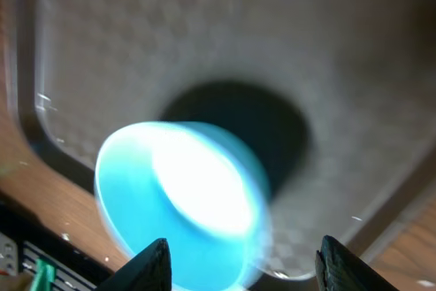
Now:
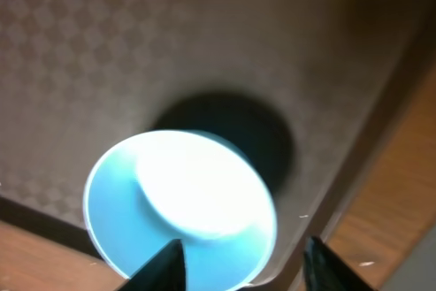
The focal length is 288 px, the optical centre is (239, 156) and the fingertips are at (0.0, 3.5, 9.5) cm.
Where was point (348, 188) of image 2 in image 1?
[418, 197]
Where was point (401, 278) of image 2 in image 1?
out of view
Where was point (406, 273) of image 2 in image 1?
out of view
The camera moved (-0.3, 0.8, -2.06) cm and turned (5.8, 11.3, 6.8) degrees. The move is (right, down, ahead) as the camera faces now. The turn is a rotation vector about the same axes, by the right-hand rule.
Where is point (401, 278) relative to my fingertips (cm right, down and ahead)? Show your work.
Match in image 1: out of view, so can't triangulate
Depth ≈ 21.9 cm
Right of the camera ≈ 12.5 cm
Down from the camera ≈ 9.3 cm
From the fingertips = (right, down, depth) - fingertips = (12.5, 9.3, 21.9) - (0.0, 3.5, 9.5) = (12.5, 5.8, 12.4) cm
Would the fingertips close on that exact spot? no
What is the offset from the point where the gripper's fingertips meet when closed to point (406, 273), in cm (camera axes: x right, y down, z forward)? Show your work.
Match in image 1: out of view, so can't triangulate
Depth ≈ 21.8 cm
Right of the camera ≈ 12.8 cm
Down from the camera ≈ 9.0 cm
From the fingertips = (right, down, depth) - fingertips = (12.8, 9.0, 21.8) - (0.0, 3.5, 9.5) = (12.8, 5.5, 12.3) cm
Would the fingertips close on that exact spot? no
